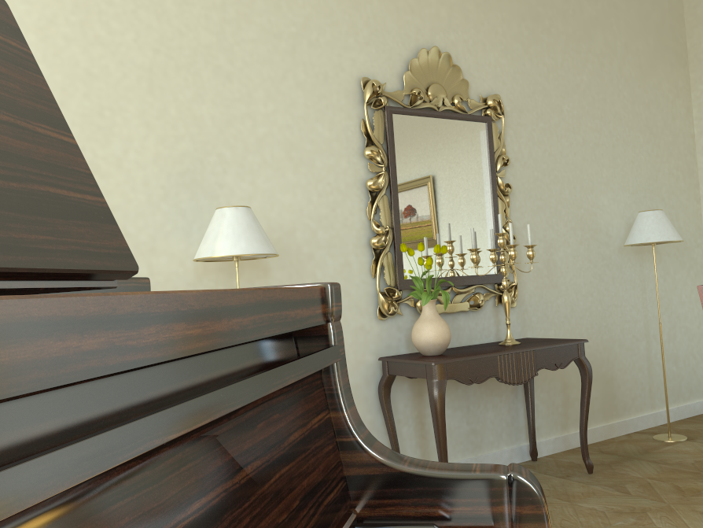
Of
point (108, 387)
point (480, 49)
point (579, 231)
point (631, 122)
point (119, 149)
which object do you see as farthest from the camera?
point (631, 122)

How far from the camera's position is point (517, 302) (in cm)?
447

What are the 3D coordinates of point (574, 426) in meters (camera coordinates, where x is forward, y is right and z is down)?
(4.67, 1.50, 1.09)

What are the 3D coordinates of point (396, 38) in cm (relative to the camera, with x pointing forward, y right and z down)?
(410, 27, -132)

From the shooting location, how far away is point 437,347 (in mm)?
3643

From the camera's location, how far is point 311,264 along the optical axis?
145 inches

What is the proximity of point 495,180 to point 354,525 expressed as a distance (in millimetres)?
3710

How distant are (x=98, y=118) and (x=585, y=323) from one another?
338cm

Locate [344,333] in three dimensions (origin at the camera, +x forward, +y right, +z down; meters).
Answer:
(3.76, -0.04, 0.37)

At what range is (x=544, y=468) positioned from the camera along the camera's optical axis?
4.19 metres

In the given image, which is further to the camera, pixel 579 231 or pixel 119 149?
pixel 579 231

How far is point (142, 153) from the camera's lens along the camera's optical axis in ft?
10.7

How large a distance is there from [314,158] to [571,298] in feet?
6.99

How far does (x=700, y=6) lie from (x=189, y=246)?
4677 mm

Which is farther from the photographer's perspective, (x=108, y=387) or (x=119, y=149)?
(x=119, y=149)

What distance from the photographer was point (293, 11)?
374 centimetres

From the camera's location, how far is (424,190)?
4.06 metres

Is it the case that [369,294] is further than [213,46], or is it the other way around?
[369,294]

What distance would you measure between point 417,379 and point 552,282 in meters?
1.28

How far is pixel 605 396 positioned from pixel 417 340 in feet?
6.34

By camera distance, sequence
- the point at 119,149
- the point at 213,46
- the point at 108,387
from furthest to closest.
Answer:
the point at 213,46 → the point at 119,149 → the point at 108,387

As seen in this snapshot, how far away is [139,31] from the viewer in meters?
3.28

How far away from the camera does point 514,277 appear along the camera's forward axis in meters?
4.41
